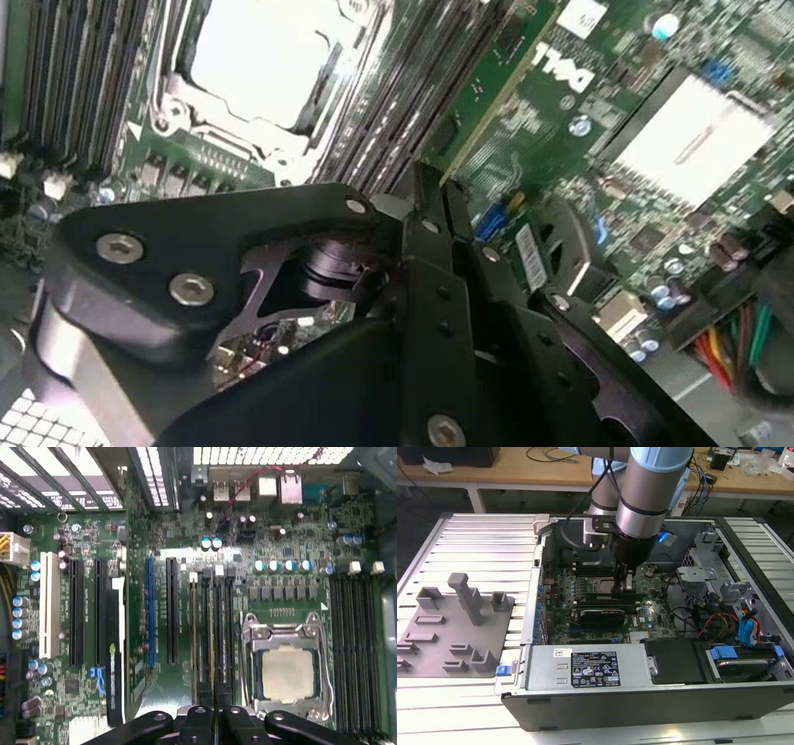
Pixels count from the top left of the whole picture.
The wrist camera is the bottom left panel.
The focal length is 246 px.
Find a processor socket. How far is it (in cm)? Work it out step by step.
Position in the image: (284, 673)
Opposite edges: (248, 672), (326, 663)
Apparent span = sqrt((326 - 248)^2 + (672 - 663)^2) = 79 px
Physical span ≈ 6.8 cm
Distance from the camera = focal length * physical span / apparent span = 246 * 6.8 / 79 = 21.2 cm
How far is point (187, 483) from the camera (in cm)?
20.3
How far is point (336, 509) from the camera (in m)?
0.223
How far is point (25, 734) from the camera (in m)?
0.199
